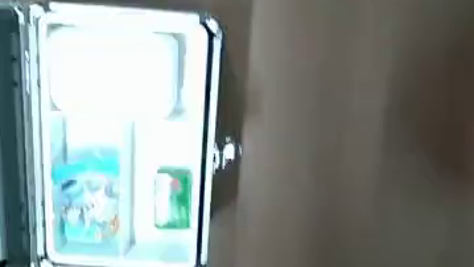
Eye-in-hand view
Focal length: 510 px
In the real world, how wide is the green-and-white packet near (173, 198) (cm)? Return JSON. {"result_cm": 3.7}
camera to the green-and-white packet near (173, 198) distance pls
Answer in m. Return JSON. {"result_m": 0.492}
